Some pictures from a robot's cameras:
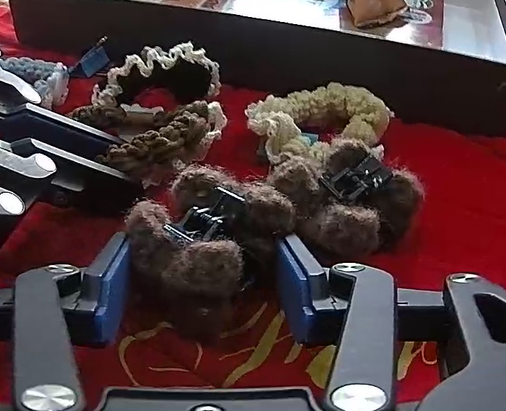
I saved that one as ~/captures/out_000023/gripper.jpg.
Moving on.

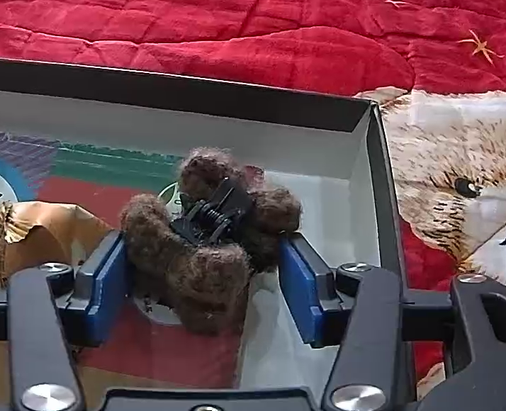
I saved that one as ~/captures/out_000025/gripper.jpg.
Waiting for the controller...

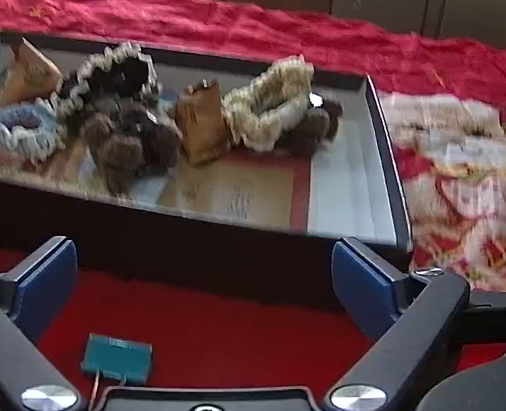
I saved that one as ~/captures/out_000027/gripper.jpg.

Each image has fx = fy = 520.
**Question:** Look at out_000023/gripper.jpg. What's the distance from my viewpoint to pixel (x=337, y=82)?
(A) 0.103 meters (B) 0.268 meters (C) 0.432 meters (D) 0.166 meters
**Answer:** (B) 0.268 meters

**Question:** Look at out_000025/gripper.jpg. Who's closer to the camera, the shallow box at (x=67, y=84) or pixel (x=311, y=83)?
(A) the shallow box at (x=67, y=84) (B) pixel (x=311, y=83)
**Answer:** (A) the shallow box at (x=67, y=84)

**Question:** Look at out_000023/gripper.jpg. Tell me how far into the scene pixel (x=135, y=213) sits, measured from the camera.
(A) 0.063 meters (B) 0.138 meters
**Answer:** (B) 0.138 meters

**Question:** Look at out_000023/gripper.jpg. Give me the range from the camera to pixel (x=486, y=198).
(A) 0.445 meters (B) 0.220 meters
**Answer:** (B) 0.220 meters

